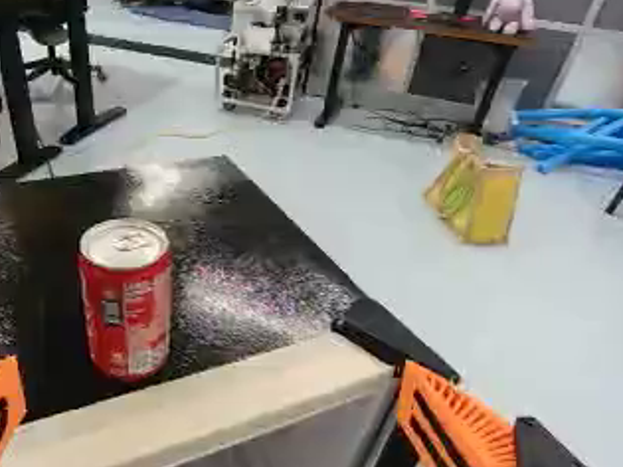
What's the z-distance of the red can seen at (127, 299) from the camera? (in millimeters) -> About 270 millimeters from the camera.
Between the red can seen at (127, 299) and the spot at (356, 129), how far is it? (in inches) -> That's roughly 119.8 inches.
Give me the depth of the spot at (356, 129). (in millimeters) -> About 3209 millimeters.
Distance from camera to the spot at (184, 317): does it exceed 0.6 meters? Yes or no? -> No
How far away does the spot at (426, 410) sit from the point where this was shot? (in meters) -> Roughly 0.168 meters.
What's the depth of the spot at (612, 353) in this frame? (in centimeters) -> Roughly 177.7 centimeters.
